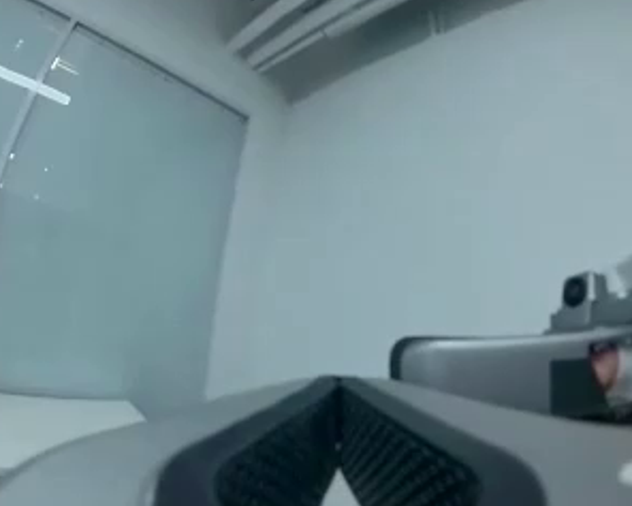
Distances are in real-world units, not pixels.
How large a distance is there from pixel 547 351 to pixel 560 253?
932mm

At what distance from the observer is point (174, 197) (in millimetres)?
1326

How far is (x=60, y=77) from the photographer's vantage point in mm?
952

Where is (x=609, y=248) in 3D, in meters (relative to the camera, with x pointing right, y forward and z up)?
(0.805, 0.706, -0.005)

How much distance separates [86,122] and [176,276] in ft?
2.413

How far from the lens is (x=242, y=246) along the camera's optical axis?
156.8 centimetres

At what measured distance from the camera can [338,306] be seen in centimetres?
125.1

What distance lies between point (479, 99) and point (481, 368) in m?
1.226

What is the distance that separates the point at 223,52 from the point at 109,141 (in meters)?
0.790

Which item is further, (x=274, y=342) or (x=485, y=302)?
(x=274, y=342)

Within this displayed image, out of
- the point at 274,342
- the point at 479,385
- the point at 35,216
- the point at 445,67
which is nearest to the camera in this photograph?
the point at 479,385

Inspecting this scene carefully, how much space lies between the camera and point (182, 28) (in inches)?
51.14

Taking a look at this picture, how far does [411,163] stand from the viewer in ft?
3.834

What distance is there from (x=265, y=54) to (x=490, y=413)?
179.1 cm

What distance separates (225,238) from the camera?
4.962 ft

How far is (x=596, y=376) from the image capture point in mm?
88

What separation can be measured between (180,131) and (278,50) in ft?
2.150

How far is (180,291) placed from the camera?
4.410 ft

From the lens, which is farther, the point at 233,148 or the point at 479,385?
the point at 233,148

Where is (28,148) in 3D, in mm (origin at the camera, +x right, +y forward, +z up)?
(-1047, 901, 358)

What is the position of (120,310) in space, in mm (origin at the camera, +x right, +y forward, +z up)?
(-768, 1159, -239)

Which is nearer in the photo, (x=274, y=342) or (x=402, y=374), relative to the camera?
(x=402, y=374)

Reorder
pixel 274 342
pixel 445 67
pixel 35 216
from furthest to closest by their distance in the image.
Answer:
pixel 274 342 → pixel 445 67 → pixel 35 216
